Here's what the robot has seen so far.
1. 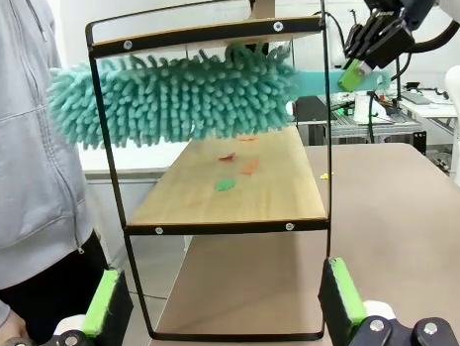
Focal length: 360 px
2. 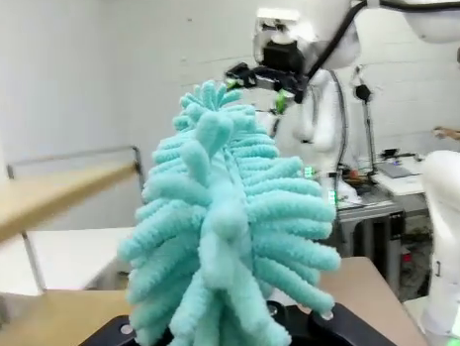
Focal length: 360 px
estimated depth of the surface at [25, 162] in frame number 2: 1.728m
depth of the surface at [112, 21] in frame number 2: 3.009m
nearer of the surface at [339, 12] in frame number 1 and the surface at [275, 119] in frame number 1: The surface at [275, 119] in frame number 1
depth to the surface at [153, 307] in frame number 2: 0.092m
